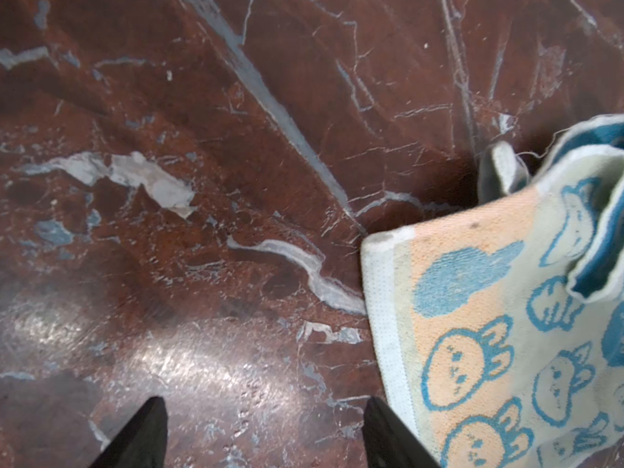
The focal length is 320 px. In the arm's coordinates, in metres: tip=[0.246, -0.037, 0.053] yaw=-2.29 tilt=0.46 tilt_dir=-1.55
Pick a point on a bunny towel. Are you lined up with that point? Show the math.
Bunny towel: pixel (531, 297)
Going straight down, the gripper lands at: (225, 344)
Gap right in the image ≈ 0.184 m
Gap up in the image ≈ 0.002 m
Image right, in the arm's axes = (cos(yaw), sin(yaw)) = (cos(-2.29), sin(-2.29)) = (-0.659, -0.752)
Image up, in the arm's axes = (-sin(yaw), cos(yaw)) = (0.752, -0.659)
Move = gap right × image right + gap up × image up = 0.184 × (-0.659, -0.752) + 0.002 × (0.752, -0.659) = (-0.120, -0.140) m
Target = tip + move = (0.246, -0.037) + (-0.120, -0.140) = (0.126, -0.177) m
Distance to move = √((-0.120)² + (-0.140)²) = 0.184 m
Lined up (within 0.02 m)? 0.184 ≥ 0.02, so no
